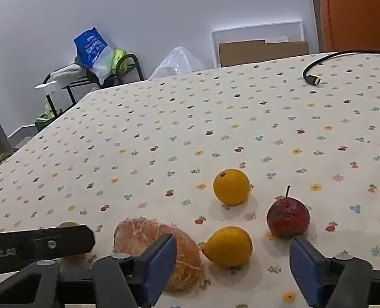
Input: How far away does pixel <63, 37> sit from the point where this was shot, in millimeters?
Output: Maybe 2021 millimeters.
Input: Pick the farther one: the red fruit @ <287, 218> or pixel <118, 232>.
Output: The more distant is pixel <118, 232>.
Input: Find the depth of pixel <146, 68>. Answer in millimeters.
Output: Maybe 1945 millimeters.
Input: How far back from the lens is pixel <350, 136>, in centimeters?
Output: It's 27.0 centimeters away.
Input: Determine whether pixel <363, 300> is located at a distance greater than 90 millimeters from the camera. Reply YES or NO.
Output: NO.
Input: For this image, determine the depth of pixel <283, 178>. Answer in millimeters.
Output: Pixel <283, 178> sits about 247 millimeters away.
